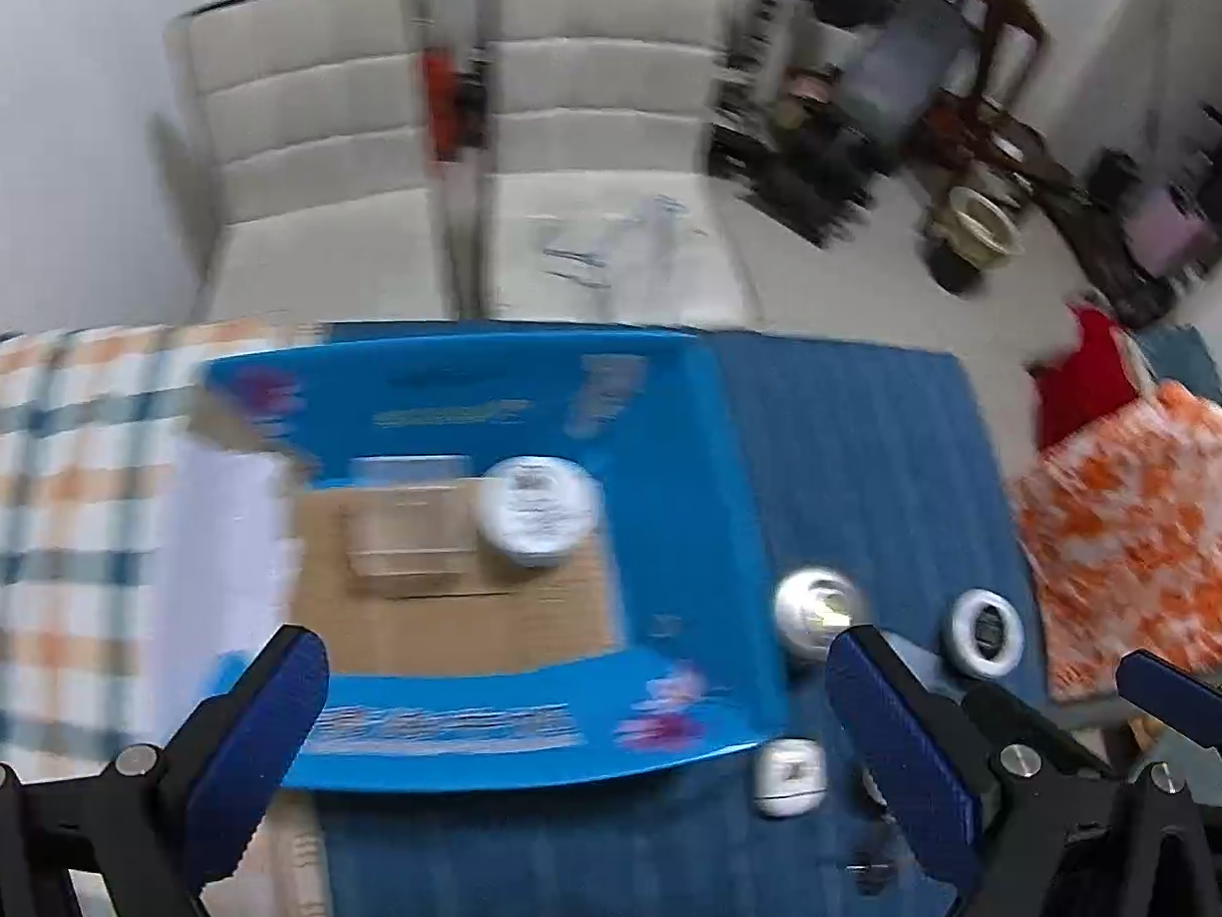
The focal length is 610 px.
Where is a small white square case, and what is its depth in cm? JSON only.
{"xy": [787, 765], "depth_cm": 36.3}
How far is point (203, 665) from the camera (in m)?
0.323
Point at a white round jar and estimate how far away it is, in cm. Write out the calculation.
Position in the image: (538, 511)
Edges: (476, 512), (601, 512)
Span in pixels = 601 - 476 = 125 px
Physical span ≈ 8.1 cm
Distance = focal length * physical span / span in pixels = 610 * 8.1 / 125 = 39.5 cm
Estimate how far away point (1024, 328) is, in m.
1.639
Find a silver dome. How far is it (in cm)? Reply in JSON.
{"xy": [815, 606], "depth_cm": 38.1}
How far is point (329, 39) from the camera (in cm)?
75.1
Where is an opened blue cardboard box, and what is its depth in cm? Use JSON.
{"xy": [670, 491], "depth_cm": 38.0}
